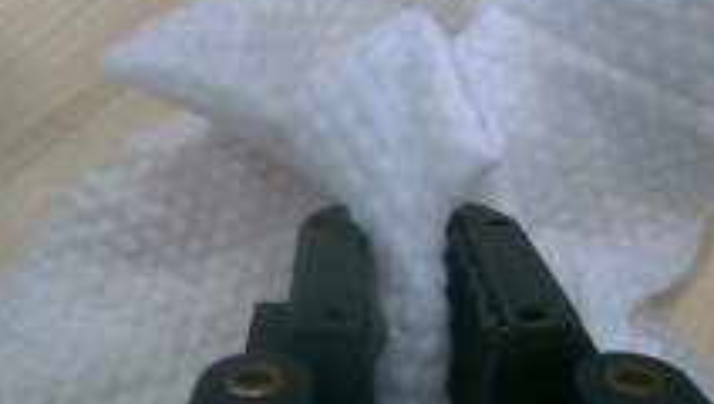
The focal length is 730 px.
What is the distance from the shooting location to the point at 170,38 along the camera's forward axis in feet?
0.299

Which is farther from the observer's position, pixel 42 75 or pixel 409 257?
pixel 42 75

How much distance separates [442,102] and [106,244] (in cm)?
5.0

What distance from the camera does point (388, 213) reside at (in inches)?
3.55

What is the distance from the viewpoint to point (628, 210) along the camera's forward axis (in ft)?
0.360

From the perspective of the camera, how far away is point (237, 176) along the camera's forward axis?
0.104m

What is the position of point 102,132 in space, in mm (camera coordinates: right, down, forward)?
(-43, -12, 122)

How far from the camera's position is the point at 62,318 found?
0.316 ft

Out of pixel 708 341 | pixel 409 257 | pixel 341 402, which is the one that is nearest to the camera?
pixel 341 402

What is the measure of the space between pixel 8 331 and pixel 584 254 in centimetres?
8.1

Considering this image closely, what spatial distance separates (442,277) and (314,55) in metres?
0.034

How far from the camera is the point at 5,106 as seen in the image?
0.399 feet

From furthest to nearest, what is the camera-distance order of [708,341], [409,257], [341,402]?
[708,341], [409,257], [341,402]

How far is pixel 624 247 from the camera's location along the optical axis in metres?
0.109

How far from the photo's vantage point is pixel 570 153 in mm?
109

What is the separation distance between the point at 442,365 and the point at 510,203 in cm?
3.1

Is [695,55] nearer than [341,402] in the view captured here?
No

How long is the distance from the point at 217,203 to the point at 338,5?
1.28 inches

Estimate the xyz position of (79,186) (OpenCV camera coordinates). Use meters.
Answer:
(-0.040, -0.002, 0.104)

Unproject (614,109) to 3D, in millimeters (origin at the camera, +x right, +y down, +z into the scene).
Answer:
(37, -13, 107)

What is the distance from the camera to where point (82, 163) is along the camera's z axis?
119 millimetres
